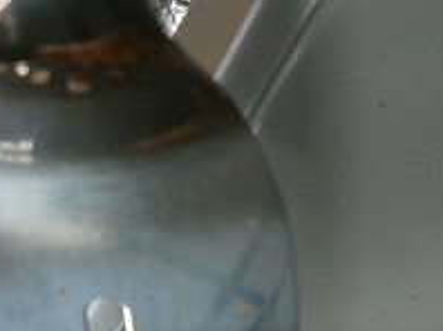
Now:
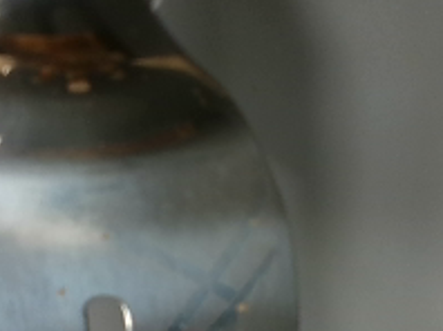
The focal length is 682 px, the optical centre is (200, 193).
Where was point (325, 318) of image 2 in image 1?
out of view
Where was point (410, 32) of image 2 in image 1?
out of view
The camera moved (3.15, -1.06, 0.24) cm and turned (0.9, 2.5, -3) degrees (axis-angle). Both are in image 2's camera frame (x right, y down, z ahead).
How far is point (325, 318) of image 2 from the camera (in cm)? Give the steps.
Same point in image 1: out of view, so can't triangulate
Estimated depth ≈ 12.9 cm
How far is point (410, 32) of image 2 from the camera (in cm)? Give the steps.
Same point in image 1: out of view, so can't triangulate
Estimated depth ≈ 10.7 cm
